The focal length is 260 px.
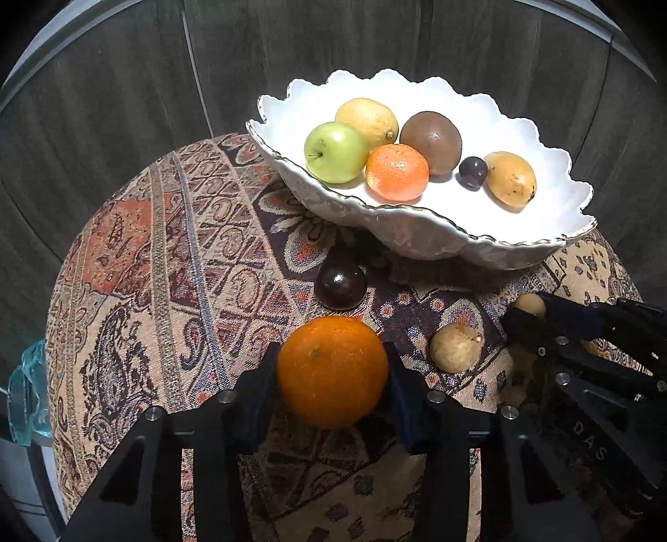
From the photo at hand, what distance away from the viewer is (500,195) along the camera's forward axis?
17.0 centimetres

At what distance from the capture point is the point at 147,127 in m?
0.265

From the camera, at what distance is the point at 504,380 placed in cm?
11.2

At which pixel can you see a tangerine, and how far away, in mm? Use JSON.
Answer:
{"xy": [397, 171], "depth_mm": 154}

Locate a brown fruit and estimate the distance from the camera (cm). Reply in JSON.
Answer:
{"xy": [431, 142], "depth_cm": 16.6}

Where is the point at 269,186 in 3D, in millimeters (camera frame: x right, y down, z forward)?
(-52, -81, 200)

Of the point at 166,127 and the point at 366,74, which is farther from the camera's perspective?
the point at 366,74

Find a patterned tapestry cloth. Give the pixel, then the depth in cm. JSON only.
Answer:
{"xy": [188, 259], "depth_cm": 16.1}

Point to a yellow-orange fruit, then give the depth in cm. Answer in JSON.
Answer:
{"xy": [511, 179], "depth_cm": 15.5}

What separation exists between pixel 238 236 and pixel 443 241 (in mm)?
136

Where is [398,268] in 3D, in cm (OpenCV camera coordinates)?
(4.2, -0.9, 15.5)

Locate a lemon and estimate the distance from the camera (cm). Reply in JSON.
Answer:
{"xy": [366, 120], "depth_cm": 17.4}

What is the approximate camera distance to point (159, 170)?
9.43 inches

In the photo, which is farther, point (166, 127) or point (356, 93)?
point (166, 127)

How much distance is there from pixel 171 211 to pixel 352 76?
24.3 cm

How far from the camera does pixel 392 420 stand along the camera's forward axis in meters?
0.106

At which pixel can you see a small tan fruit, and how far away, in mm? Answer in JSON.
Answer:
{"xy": [529, 304], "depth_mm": 116}

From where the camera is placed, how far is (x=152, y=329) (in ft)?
0.429

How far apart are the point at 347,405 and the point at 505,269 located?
0.343ft

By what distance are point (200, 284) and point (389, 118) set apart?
0.627 ft

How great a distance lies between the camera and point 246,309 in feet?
0.461

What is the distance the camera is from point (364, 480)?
90 millimetres

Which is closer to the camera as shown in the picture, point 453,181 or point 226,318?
point 226,318
